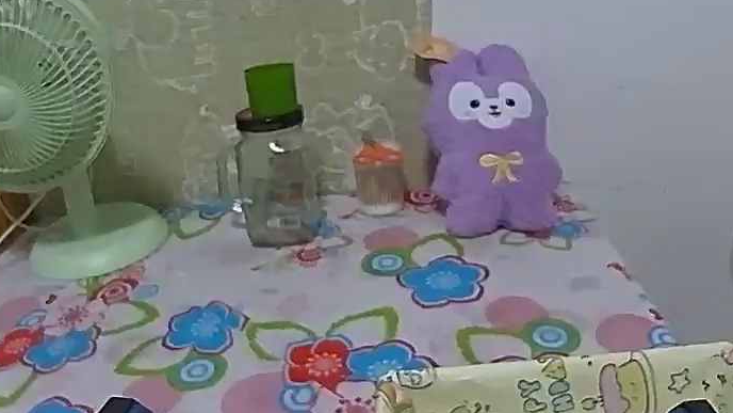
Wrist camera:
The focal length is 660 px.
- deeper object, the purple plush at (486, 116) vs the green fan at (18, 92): The purple plush
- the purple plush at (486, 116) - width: 12.0 cm
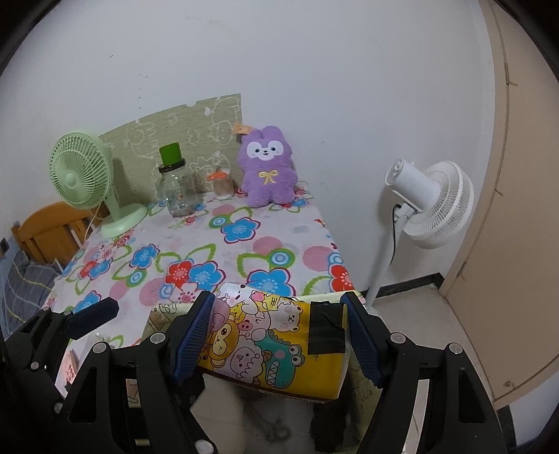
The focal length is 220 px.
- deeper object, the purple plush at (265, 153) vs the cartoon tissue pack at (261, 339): The purple plush
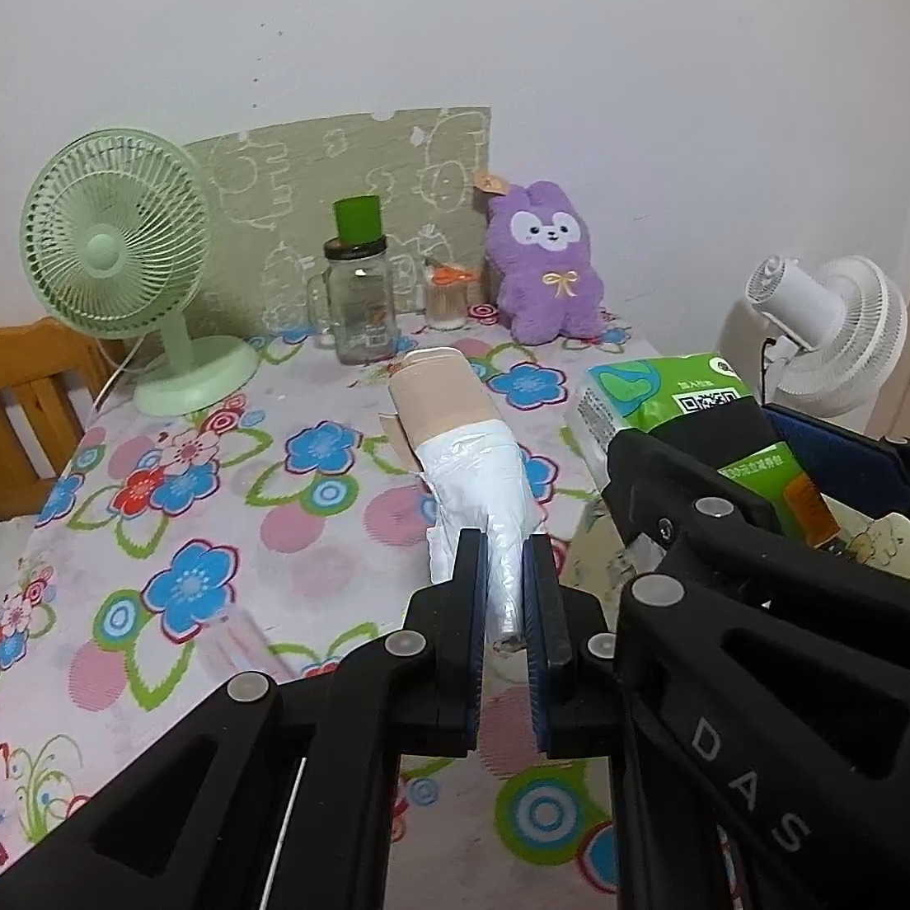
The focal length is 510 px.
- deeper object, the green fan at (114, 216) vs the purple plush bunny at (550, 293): The purple plush bunny
